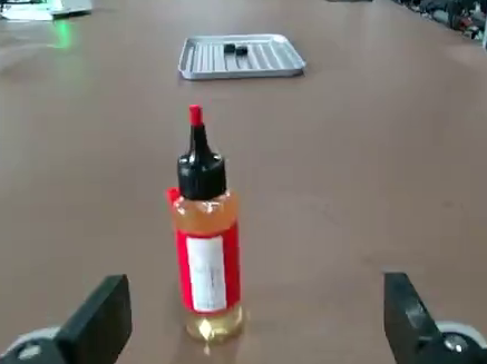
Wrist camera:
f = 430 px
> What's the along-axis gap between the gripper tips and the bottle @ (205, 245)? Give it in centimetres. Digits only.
4.8
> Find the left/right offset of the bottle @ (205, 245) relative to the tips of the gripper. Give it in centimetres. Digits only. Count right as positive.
-2.9
